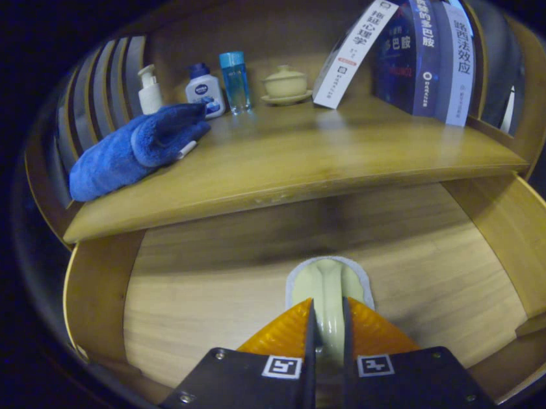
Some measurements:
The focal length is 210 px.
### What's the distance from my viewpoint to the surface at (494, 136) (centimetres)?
13.2 centimeters.

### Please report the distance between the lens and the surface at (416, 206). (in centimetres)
22.2 centimeters.

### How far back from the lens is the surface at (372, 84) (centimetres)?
32.0 centimeters.

